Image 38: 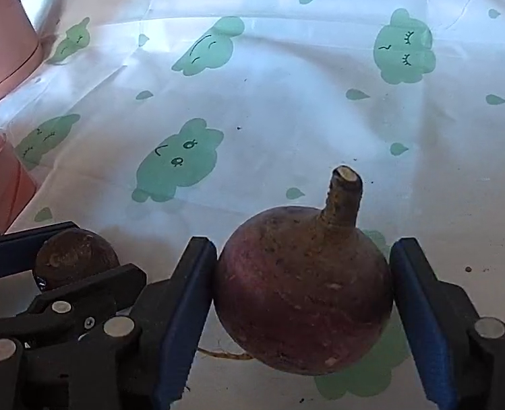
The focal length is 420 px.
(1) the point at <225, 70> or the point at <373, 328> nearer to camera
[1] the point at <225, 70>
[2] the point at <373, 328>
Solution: 2
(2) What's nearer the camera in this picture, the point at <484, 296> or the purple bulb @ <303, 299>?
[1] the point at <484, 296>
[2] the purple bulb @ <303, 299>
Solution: 2
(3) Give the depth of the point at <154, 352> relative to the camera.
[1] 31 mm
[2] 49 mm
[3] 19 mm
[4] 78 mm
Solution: 4
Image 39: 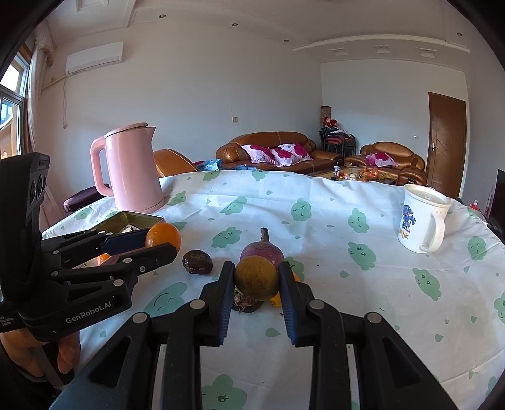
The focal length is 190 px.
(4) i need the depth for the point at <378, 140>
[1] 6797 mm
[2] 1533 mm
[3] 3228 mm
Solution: 3
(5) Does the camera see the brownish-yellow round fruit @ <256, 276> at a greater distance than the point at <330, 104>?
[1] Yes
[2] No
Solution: 2
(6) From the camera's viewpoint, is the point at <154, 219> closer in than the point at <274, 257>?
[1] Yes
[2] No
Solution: 2
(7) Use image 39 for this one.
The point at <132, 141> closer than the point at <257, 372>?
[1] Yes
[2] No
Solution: 2
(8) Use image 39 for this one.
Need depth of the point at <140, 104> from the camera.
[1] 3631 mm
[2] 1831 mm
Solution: 2
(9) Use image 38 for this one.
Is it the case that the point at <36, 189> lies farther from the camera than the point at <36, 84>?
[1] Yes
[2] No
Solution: 2
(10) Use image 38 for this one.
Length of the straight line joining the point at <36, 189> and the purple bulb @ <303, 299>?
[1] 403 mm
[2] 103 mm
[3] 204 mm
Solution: 3
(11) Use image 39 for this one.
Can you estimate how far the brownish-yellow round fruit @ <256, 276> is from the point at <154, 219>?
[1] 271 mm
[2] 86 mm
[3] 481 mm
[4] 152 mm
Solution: 1
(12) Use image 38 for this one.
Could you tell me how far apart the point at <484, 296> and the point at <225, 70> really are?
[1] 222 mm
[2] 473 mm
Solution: 1
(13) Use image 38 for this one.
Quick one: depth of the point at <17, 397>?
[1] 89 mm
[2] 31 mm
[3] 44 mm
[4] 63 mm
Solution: 4
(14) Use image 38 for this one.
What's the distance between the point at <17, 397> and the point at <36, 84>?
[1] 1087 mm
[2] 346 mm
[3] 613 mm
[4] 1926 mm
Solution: 2
